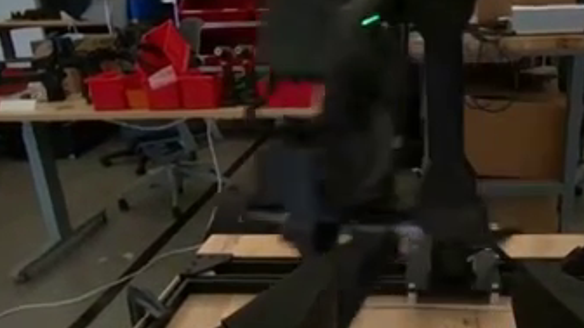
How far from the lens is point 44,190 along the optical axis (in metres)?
3.09

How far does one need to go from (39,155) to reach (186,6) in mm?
2050

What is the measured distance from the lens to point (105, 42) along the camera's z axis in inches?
115.62

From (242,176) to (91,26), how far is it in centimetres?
162.2

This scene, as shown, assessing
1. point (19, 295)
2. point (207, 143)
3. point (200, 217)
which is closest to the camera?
point (19, 295)

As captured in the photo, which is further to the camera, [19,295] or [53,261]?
[53,261]

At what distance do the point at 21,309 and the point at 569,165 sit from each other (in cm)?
242.9

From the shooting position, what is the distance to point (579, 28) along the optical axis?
2.07 meters

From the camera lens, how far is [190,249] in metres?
3.04

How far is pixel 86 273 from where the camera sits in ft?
9.50

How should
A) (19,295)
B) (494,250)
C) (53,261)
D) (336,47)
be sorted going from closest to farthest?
(336,47), (494,250), (19,295), (53,261)

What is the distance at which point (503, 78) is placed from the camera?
7.774 ft

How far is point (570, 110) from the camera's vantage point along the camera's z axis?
214.3 centimetres

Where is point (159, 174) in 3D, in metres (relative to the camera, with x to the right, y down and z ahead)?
(-0.827, 0.072, 3.777)

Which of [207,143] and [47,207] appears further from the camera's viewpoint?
[207,143]

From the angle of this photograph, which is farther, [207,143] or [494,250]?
[207,143]

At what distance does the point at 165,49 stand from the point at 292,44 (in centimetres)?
222.3

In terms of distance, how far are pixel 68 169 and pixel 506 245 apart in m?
4.13

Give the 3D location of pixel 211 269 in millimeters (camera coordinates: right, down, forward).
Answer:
(-113, 154, 838)

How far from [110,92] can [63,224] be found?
3.529 feet

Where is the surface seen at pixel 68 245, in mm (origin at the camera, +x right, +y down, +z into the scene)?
(-1156, 436, 3165)

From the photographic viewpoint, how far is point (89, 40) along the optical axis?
2.92 metres

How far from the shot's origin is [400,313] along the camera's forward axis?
70.1 cm
